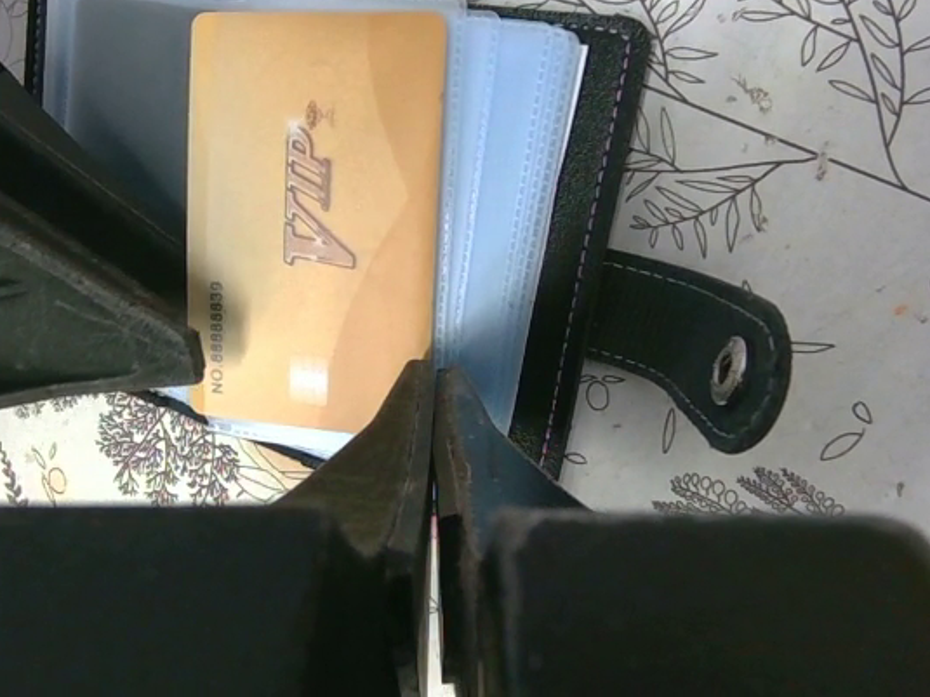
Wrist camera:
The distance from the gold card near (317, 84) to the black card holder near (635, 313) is 0.075m.
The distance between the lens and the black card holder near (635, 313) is 0.137m.
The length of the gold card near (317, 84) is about 0.084m.
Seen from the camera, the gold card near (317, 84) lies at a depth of 0.147m.
